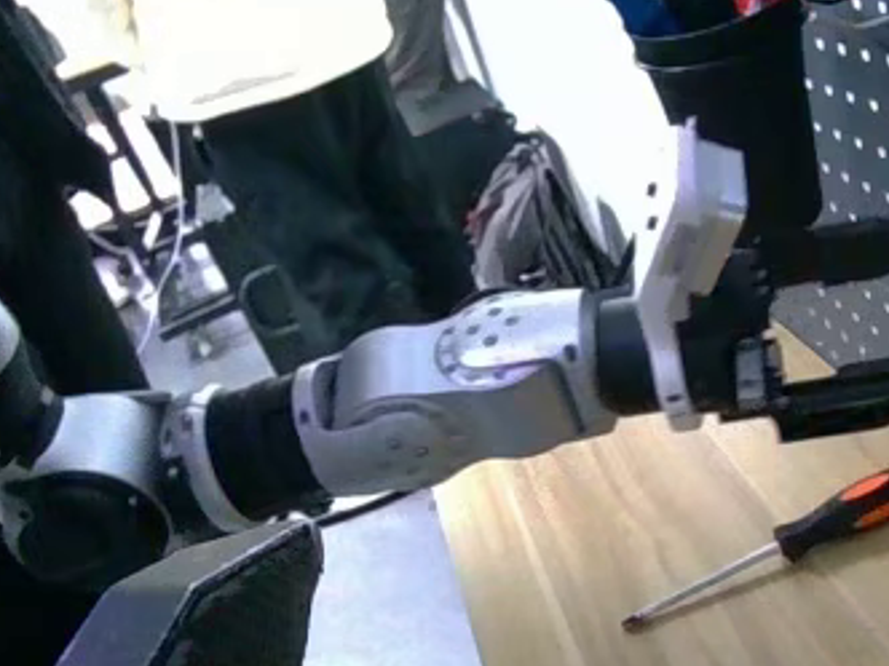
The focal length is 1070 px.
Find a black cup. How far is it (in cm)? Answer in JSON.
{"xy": [726, 76], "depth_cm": 45.1}
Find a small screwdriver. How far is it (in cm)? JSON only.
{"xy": [871, 504], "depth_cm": 57.0}
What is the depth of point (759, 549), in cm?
58.9
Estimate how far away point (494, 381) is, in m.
0.426
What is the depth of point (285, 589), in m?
0.092
